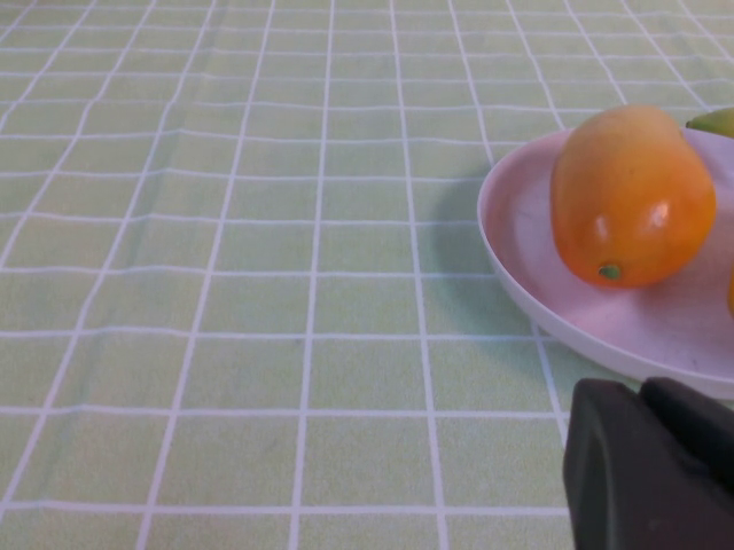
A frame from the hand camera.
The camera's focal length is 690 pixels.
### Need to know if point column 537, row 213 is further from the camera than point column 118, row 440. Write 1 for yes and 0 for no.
1

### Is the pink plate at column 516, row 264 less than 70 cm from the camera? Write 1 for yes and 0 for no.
1

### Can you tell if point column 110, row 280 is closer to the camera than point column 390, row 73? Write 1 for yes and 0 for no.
1

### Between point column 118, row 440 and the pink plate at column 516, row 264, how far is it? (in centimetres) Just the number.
18.7

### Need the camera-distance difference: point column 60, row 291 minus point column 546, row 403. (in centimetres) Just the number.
4.7

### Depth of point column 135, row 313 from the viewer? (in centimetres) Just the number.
30.3

